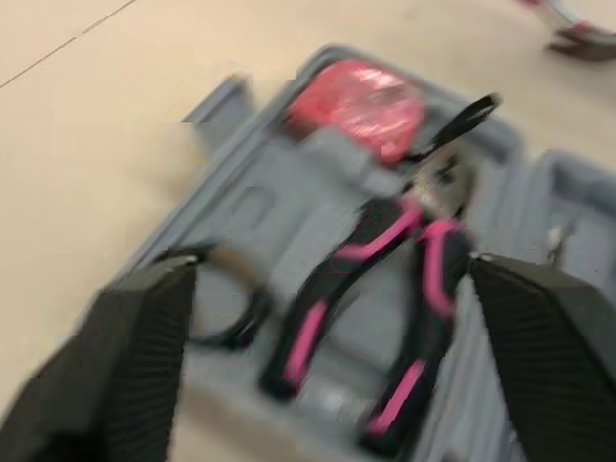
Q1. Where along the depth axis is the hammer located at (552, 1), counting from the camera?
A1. Roughly 42.2 centimetres.

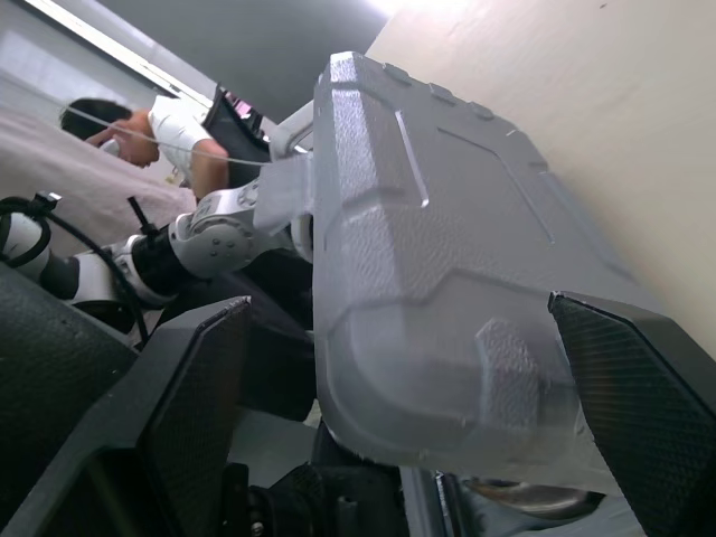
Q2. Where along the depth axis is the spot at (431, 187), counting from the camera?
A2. Roughly 13.9 centimetres.

